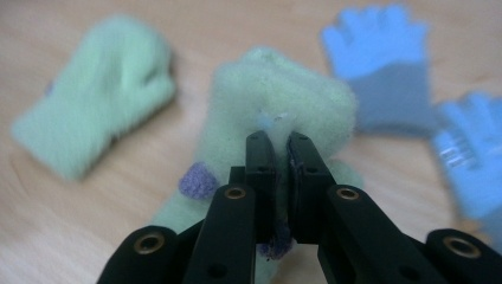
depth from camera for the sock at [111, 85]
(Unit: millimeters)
167 millimeters
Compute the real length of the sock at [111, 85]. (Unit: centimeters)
10.9 centimeters
